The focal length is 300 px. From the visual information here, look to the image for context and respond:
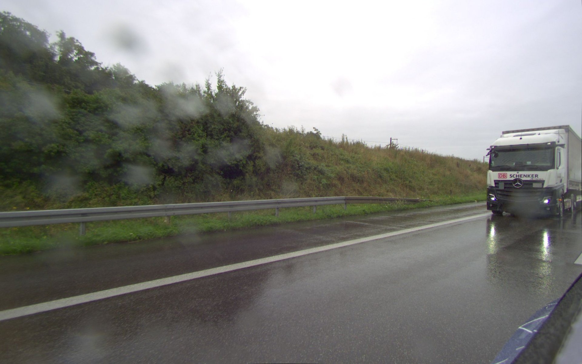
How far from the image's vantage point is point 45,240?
256 inches

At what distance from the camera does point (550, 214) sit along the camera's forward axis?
12.8 m

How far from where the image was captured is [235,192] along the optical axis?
46.5 feet

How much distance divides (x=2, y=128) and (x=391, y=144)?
32586mm

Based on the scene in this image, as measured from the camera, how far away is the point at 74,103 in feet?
34.9

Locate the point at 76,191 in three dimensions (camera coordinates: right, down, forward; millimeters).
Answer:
(-6974, 416, 9952)

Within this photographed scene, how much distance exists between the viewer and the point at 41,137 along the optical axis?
9354 mm

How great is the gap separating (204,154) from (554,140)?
1448 cm

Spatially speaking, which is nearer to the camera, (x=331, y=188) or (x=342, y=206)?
(x=342, y=206)

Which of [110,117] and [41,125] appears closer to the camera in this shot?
[41,125]

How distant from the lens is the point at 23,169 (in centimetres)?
935

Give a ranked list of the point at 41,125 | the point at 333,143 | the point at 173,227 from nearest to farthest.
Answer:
the point at 173,227, the point at 41,125, the point at 333,143

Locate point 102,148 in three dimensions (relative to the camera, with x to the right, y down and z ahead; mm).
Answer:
(-6526, -1017, 10618)

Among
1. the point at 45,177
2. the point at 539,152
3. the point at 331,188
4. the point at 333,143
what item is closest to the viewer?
the point at 45,177

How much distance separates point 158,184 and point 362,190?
1316cm

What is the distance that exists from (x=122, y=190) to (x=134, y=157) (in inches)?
46.9

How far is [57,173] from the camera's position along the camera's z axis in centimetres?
1014

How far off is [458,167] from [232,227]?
34.6 meters

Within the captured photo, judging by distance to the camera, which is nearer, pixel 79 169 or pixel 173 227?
pixel 173 227

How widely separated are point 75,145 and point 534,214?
17.6m

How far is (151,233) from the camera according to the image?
7.76m

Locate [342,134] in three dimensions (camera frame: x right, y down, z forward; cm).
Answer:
(508, -388, 2744)

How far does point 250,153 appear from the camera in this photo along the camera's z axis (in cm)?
1484
